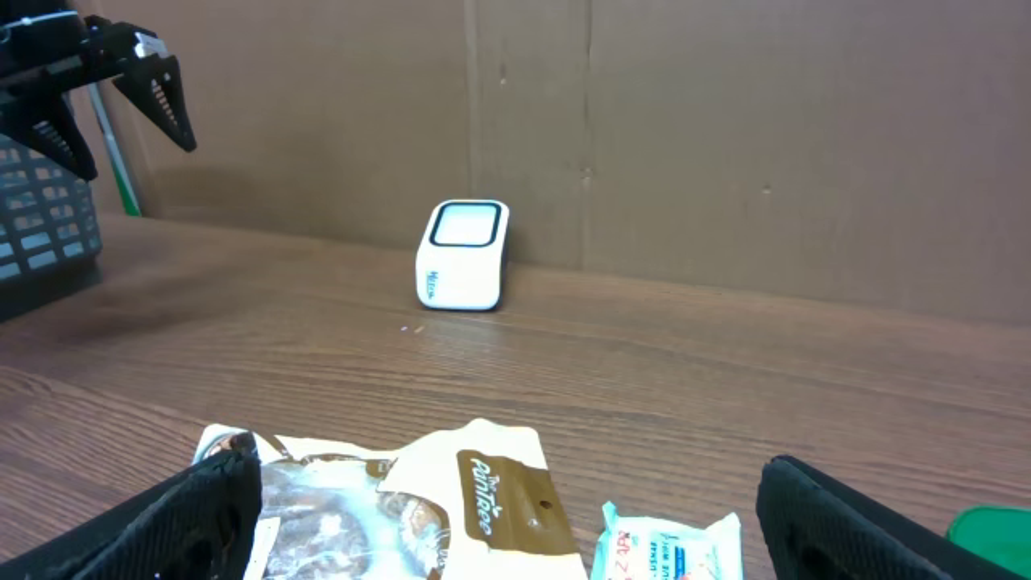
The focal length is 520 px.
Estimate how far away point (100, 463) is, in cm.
35.9
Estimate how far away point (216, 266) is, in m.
0.689
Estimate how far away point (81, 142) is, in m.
0.472
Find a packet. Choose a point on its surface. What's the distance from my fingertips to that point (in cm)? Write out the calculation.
Where the fingertips would meet: pixel (509, 479), depth ≈ 9.5 cm
Packet: pixel (653, 548), depth ≈ 26.0 cm
Ahead = object depth - fingertip depth = 26.0 - 9.5 = 16.5 cm
Right of the fingertips ≈ 7.1 cm
Down from the fingertips ≈ 9.5 cm
Total distance = √(ahead² + right² + down²) = √(16.5² + 7.1² + 9.5²) = 20.3 cm
